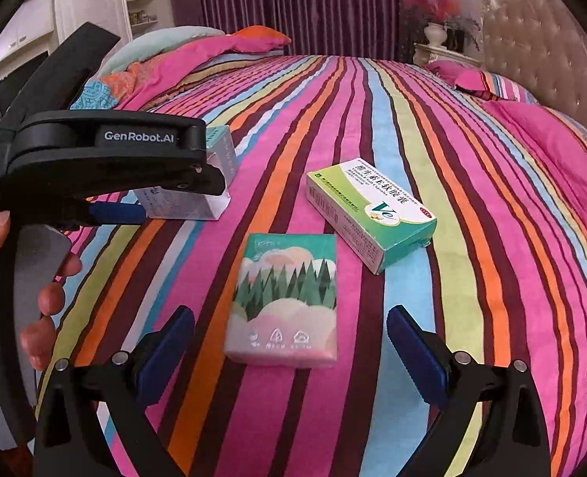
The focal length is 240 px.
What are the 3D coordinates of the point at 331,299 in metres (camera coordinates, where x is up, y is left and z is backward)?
(-0.028, -0.017, -0.106)

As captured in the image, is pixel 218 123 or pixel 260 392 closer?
pixel 260 392

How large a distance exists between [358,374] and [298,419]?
0.037 metres

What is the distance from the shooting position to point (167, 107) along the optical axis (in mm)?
460

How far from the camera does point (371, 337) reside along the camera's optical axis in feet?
0.377

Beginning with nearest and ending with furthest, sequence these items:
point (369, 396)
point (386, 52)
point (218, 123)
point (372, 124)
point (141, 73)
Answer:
point (369, 396), point (372, 124), point (218, 123), point (141, 73), point (386, 52)

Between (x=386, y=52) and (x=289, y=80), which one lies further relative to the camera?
(x=386, y=52)

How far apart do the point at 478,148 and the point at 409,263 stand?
26.9 centimetres

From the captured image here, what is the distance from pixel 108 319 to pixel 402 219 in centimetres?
21.2

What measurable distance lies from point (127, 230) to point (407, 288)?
0.772 ft

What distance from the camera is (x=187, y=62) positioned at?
52.8 cm

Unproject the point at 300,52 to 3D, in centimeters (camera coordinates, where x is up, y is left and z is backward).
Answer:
(192.8, -8.1, -193.3)

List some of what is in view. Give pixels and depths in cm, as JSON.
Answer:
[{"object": "tissue pack", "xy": [284, 299], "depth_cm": 10.9}, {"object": "green-and-white box", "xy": [370, 214], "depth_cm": 13.8}]

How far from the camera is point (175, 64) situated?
0.507 meters

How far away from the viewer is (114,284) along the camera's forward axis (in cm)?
14.7

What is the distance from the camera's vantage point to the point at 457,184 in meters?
0.195

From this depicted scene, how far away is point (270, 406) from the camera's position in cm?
9.5

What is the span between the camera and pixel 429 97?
41.8cm
